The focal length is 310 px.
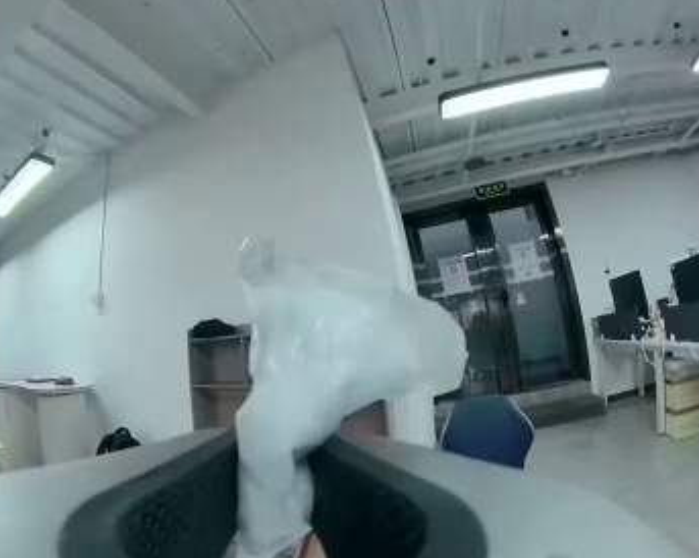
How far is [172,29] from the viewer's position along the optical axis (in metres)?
1.261

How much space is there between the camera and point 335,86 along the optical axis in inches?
59.62

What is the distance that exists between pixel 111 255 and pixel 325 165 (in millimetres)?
1692

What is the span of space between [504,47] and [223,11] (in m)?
1.926

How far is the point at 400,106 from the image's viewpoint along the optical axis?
7.249 ft

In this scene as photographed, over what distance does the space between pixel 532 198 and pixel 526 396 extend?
7.903 ft

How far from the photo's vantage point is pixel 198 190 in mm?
1642

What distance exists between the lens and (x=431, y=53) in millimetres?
1908

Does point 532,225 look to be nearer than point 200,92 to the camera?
No

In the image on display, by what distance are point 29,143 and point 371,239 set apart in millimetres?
2828

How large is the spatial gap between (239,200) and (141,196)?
0.911 meters

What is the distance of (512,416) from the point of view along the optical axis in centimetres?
148.5

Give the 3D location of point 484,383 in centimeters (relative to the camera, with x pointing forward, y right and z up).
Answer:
(368.7, 167.7, -125.8)

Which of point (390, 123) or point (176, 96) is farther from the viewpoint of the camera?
point (390, 123)

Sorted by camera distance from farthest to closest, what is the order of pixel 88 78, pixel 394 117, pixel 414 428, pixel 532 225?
1. pixel 532 225
2. pixel 394 117
3. pixel 88 78
4. pixel 414 428

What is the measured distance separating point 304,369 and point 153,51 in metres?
2.181

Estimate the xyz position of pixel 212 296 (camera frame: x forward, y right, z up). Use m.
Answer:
(1.495, -0.709, -0.093)

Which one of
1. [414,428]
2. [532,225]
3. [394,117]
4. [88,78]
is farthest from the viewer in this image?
[532,225]

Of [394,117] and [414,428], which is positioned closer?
[414,428]

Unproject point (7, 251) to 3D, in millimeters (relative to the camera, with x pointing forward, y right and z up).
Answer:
(2582, -4630, 403)

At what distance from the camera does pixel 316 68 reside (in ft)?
5.140

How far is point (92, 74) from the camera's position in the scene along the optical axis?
4.280 feet

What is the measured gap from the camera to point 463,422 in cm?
151.2
